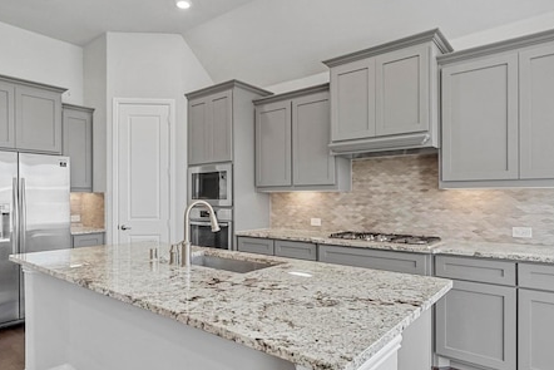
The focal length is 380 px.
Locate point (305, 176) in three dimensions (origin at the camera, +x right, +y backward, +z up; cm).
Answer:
(27, -385, 8)

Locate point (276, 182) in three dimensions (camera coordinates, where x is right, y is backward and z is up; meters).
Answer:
(-0.02, -4.05, 0.02)

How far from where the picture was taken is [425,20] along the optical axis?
3.37 metres

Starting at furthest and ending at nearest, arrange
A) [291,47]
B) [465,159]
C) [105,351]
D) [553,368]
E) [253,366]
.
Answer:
[291,47] → [465,159] → [553,368] → [105,351] → [253,366]

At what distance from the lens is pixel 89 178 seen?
4.48 m

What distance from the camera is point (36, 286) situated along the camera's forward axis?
224 cm

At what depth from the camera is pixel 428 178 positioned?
345 centimetres

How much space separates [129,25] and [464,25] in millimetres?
3444

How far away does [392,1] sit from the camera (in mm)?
3329

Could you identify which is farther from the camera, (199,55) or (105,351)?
(199,55)

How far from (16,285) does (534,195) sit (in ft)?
15.1

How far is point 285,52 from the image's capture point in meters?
4.14

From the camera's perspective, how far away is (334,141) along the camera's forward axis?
3461mm

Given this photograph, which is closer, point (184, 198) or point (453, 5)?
point (453, 5)

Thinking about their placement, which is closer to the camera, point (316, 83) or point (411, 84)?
point (411, 84)

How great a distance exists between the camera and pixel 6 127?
366 centimetres

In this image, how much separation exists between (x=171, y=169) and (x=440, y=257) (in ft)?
9.95

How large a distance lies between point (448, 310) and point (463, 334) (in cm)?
18

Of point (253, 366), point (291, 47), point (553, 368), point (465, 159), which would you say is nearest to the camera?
point (253, 366)

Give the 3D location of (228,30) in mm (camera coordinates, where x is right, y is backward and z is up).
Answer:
(-550, -4242, 1717)

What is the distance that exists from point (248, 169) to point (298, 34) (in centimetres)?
148

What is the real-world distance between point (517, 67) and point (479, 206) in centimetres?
107

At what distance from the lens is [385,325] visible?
3.68 feet
